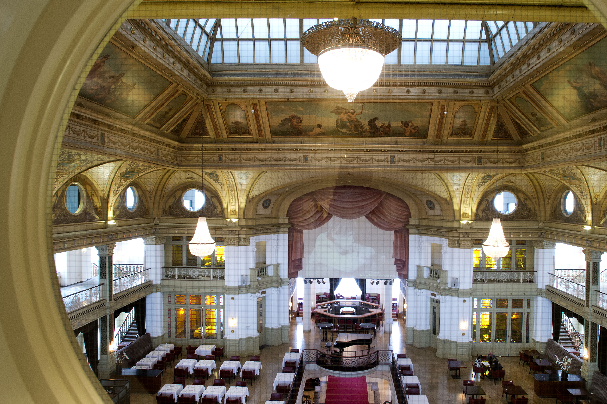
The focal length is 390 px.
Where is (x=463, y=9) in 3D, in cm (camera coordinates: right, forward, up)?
(111, 259, 132)

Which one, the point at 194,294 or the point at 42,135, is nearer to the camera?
the point at 42,135

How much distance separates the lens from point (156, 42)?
5.29 meters

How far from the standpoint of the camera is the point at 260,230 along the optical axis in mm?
10415

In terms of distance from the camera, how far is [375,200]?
31.0 feet

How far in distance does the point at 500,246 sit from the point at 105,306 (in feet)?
25.9

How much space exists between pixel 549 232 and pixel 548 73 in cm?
540

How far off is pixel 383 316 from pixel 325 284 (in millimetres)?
2610

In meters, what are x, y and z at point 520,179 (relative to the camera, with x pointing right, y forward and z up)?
(5.34, 9.04, 0.55)

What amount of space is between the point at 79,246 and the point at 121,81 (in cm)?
377

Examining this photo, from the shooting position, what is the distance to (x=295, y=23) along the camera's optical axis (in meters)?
6.06

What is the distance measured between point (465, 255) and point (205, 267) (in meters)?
6.76

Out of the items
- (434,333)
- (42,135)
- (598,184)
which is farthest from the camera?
(434,333)

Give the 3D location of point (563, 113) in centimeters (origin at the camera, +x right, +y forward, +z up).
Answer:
(390, 545, 132)

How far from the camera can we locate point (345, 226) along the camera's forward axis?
10159 millimetres

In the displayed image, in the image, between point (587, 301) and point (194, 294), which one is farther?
point (194, 294)

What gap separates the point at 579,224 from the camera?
7.81m

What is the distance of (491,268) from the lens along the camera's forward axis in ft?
32.2

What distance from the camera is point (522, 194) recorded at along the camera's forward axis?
369 inches

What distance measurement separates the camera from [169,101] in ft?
21.7

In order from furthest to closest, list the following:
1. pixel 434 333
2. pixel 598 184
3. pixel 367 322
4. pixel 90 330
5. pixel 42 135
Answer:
pixel 367 322, pixel 434 333, pixel 90 330, pixel 598 184, pixel 42 135

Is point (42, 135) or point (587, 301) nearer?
point (42, 135)

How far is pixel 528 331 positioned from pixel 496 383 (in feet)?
7.50
